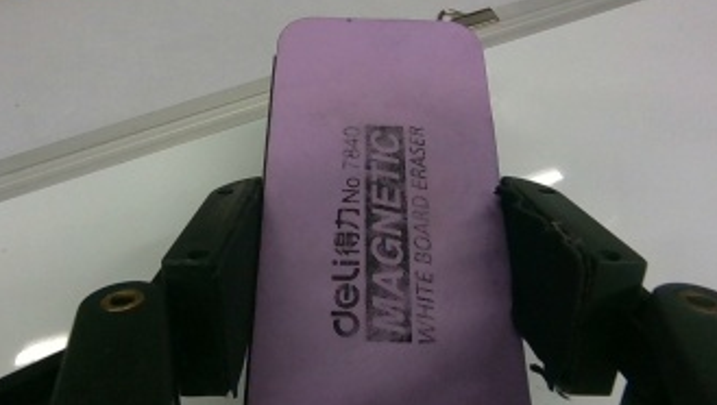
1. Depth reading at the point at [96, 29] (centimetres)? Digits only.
21.2
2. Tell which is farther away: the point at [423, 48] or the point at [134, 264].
point at [134, 264]
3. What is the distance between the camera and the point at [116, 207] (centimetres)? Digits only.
16.2
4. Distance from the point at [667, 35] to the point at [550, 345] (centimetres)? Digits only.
18.3
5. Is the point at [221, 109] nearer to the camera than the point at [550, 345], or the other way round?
point at [550, 345]
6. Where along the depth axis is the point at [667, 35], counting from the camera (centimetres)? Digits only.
20.0
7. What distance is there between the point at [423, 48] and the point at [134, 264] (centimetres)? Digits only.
11.5
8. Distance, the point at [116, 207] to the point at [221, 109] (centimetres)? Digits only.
5.3
